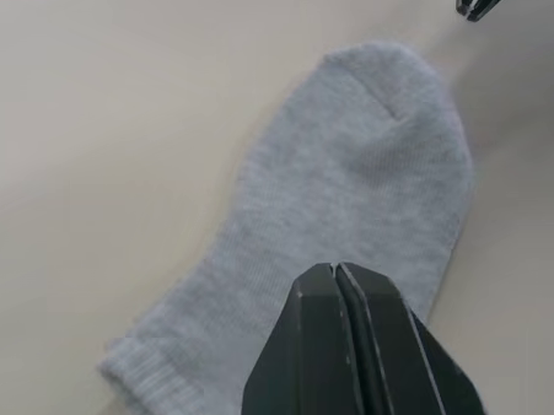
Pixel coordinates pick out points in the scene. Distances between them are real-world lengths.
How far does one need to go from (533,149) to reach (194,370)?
144mm

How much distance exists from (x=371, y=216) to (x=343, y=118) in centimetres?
4.1

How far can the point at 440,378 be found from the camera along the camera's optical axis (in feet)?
0.20

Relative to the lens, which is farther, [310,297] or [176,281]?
[176,281]

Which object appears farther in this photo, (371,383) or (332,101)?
(332,101)

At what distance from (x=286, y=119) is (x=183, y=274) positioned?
70 mm

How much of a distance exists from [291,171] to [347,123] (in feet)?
0.10

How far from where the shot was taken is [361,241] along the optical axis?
153 millimetres

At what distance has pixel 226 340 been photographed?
0.412 feet

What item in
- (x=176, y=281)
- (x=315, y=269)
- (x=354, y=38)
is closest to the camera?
(x=315, y=269)

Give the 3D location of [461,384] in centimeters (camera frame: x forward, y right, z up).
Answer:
(6.2, 2.4, -2.3)

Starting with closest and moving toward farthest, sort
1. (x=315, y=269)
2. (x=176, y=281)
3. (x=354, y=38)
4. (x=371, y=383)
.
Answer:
(x=371, y=383)
(x=315, y=269)
(x=176, y=281)
(x=354, y=38)

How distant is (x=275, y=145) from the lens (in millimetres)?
169

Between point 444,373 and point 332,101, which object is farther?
point 332,101

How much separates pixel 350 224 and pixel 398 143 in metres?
0.04

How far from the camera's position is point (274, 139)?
17.1cm

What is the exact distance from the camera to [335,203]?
0.16m

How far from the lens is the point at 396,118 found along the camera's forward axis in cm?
17.8

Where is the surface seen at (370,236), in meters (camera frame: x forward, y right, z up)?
(0.154, 0.030, -0.009)

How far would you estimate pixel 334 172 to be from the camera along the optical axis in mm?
166

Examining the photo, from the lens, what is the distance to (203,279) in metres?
0.13

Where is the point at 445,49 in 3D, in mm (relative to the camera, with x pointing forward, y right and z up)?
(199, 68, 64)

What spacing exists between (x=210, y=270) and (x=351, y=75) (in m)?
0.10
